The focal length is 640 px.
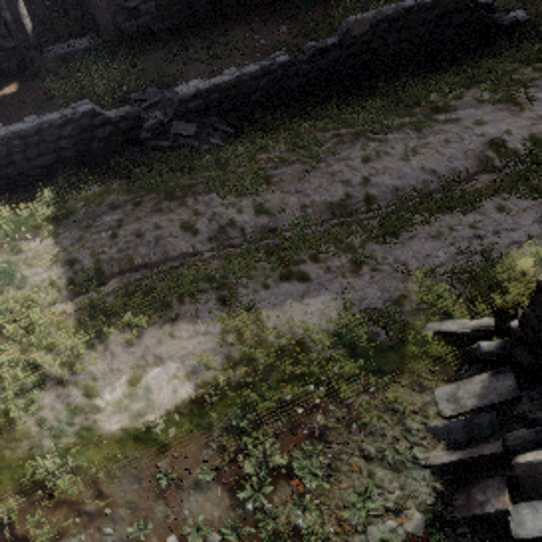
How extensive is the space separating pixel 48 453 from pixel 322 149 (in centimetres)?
560

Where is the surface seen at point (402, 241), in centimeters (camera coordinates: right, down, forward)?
(150, -27, 819)

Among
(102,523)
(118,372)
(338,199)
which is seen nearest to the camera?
(102,523)

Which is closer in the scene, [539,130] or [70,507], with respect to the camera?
[70,507]

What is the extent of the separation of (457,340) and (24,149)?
6.52 m

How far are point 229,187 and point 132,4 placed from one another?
5233 mm

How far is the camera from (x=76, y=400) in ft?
21.6

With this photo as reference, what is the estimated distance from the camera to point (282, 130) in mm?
10088

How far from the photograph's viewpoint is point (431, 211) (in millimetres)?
8537

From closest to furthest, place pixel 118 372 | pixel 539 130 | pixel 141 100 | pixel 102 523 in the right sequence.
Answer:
pixel 102 523 < pixel 118 372 < pixel 539 130 < pixel 141 100

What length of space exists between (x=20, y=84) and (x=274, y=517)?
9.51m

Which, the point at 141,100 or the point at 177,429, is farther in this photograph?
the point at 141,100

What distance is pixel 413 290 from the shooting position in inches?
298

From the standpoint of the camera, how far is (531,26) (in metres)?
11.6

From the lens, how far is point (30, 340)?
285 inches

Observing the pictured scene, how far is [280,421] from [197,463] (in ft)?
3.18

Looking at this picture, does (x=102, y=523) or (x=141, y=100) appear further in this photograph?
(x=141, y=100)

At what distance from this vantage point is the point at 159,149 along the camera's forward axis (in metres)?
9.95

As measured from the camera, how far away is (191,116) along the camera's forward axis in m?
10.1

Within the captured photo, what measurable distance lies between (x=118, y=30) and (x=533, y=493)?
1050cm

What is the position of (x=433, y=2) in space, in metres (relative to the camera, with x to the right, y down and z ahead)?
(2.22, -3.70, 10.84)

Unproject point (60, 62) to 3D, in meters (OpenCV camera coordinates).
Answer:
(-3.87, -3.64, 12.11)

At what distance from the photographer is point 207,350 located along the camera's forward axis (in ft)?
23.0
